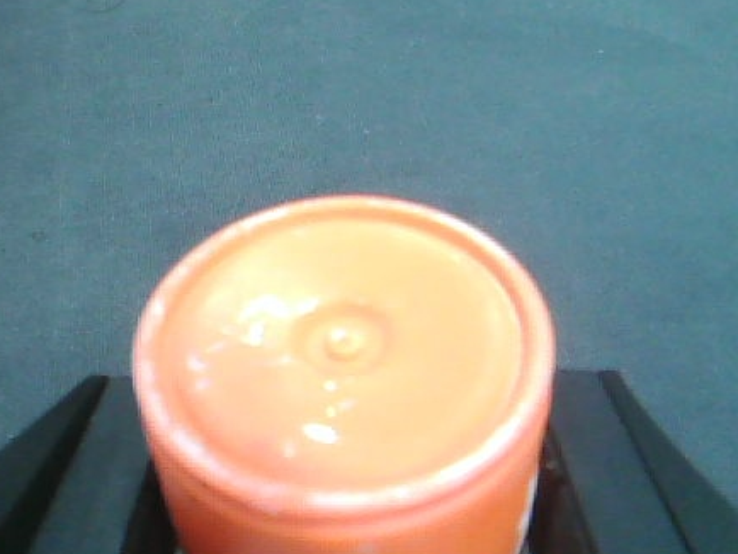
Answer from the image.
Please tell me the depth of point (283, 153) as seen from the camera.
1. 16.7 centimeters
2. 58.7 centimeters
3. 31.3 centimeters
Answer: 2.
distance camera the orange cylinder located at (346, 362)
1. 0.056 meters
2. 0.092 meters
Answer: 2.
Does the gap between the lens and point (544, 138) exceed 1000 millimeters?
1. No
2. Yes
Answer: 1.
